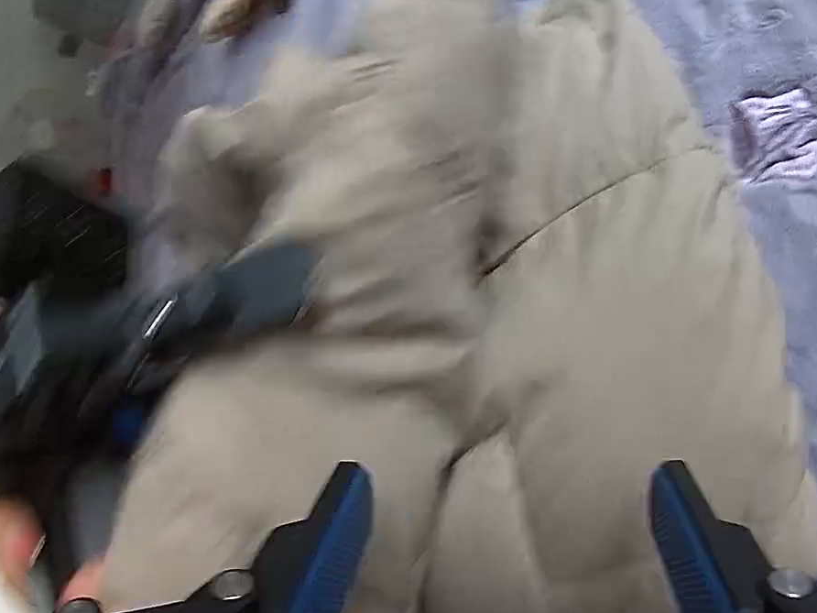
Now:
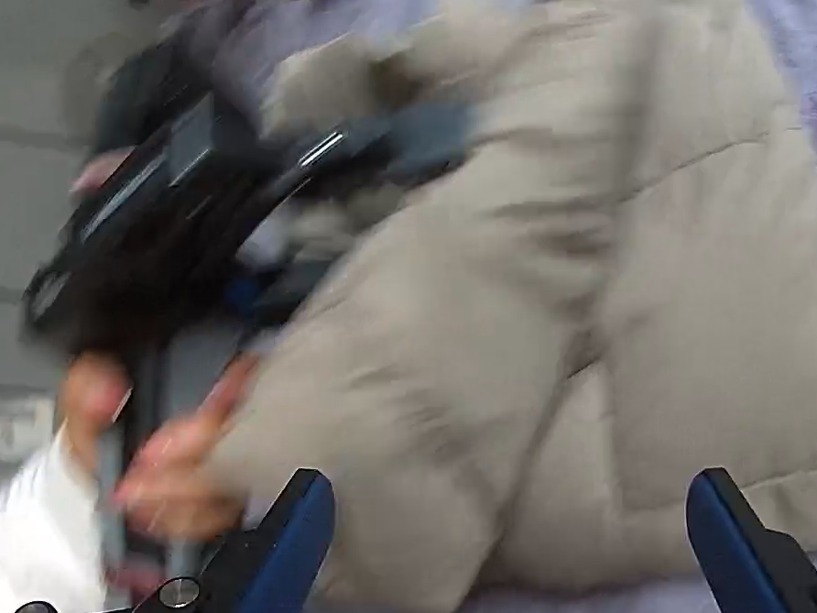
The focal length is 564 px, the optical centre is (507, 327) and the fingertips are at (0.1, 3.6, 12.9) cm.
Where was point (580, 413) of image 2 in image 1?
[490, 485]
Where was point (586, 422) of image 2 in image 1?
[499, 494]
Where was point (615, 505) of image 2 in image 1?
[539, 575]
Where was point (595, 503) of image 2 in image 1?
[519, 573]
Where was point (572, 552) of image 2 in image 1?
out of view
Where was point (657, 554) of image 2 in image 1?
out of view
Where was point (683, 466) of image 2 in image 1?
[606, 529]
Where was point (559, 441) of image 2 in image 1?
[462, 517]
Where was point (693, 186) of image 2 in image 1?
[581, 230]
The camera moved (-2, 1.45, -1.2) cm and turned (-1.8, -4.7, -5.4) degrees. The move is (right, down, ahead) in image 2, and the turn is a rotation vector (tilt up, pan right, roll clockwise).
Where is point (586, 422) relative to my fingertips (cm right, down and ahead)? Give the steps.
Same point in image 1: (499, 494)
Lens distortion: small
Corrected for the turn = (499, 494) rotated by (1.8, 4.7, 5.4) degrees = (530, 476)
Disparity in x = 530 - 586 = -56 px
Pixels from centre = 530 - 507 = 23 px
Depth = (focal length * move right - pixels from centre * move ahead) / disparity = (564 * (-2) - 23 * (-1.2)) / (-56) = (-1128 - (-27.6)) / (-56) = -1100.4 / (-56) = 19.7 cm
Right of the camera = (x - centre x) * depth / focal length = (586 - 507) * 19.7 / 564 = 2.8 cm
Down from the camera = (y - centre y) * depth / focal length = (422 - 327) * 19.7 / 564 = 3.3 cm
From the fingertips = (right, down, depth) - fingertips = (2.8, 3.3, 19.7) - (0.1, 3.6, 12.9) = (2.7, -0.3, 6.8) cm
Between the fingers? no
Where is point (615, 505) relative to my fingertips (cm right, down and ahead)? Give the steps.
Same point in image 1: (539, 575)
Lens distortion: too large to triangulate
Estimated depth: about 19.2 cm
Right of the camera: about 3.9 cm
Down from the camera: about 6.3 cm
From the fingertips = (right, down, depth) - fingertips = (3.9, 6.3, 19.2) - (0.1, 3.6, 12.9) = (3.8, 2.7, 6.3) cm
Between the fingers? no
